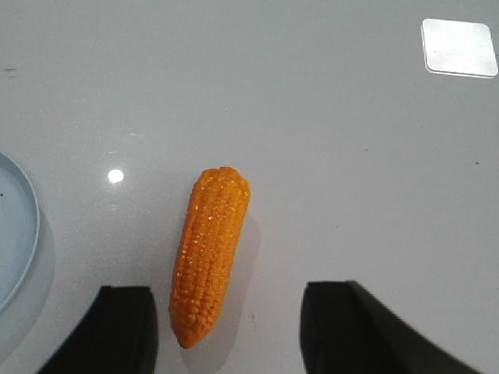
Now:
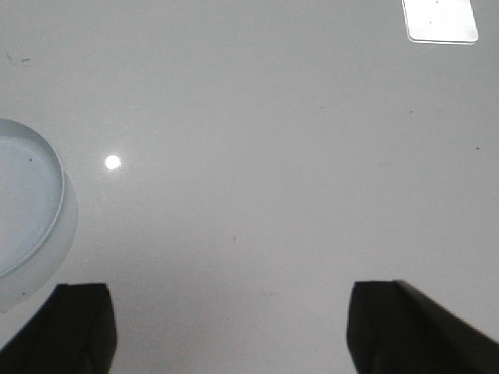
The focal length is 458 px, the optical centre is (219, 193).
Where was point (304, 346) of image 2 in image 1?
out of view
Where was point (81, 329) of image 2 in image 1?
on the gripper
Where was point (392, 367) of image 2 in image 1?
on the gripper
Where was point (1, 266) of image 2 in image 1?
out of view
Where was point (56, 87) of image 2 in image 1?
[43, 104]
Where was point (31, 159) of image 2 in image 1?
[2, 194]
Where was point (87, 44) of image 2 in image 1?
[84, 55]
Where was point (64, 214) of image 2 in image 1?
[37, 267]
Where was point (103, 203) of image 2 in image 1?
[88, 256]
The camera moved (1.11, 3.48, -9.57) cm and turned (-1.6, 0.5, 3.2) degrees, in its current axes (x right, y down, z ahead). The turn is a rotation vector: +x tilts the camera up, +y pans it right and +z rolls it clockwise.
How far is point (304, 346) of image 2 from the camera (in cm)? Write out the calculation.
Match in image 1: out of view, so can't triangulate
Depth by eye ≈ 40.0 cm
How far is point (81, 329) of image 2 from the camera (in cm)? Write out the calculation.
Match in image 1: it moves with the camera, so can't triangulate
Depth by eye ≈ 9.2 cm
